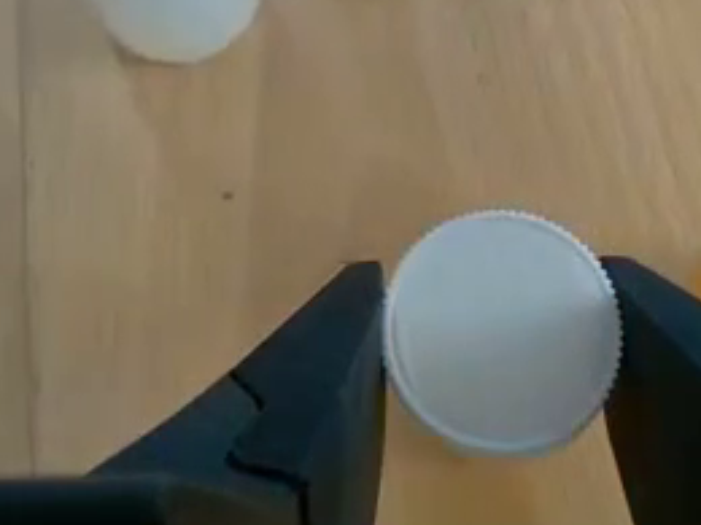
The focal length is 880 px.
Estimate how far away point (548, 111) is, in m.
0.172
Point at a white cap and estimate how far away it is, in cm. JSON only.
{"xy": [502, 319], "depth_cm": 9.1}
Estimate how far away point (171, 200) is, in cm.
16.2
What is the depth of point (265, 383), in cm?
7.3
